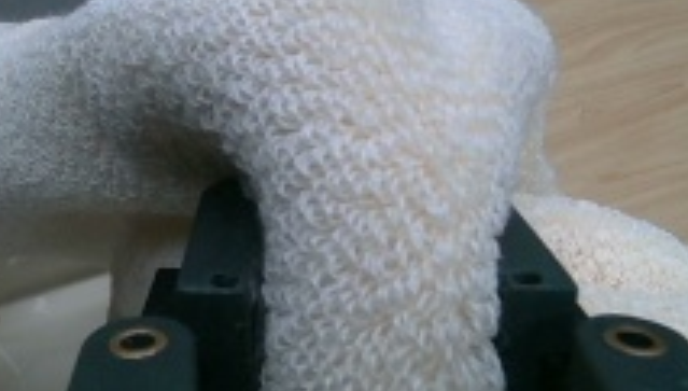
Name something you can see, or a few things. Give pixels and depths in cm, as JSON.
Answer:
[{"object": "cloth", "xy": [366, 289], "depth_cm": 8.0}]

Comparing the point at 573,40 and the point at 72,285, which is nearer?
the point at 72,285

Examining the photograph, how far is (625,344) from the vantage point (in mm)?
75

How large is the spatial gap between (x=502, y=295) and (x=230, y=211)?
3.6 cm

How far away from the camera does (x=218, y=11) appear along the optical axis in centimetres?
8.7

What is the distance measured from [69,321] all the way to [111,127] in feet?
0.99

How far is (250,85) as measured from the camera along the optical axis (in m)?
0.09

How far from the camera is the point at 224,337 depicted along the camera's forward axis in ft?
0.25

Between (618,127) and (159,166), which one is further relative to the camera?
(618,127)

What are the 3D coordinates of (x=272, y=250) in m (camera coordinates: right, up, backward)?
(-0.009, -0.007, -0.084)

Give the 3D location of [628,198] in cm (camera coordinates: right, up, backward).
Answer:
(19.3, -0.2, -50.1)

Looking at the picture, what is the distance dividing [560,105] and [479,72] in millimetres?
486

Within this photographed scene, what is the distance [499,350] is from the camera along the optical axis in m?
0.08

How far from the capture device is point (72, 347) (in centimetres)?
35.9

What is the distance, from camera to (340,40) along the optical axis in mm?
86

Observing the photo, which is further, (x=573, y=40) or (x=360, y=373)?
(x=573, y=40)

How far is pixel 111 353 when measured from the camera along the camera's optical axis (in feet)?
0.22
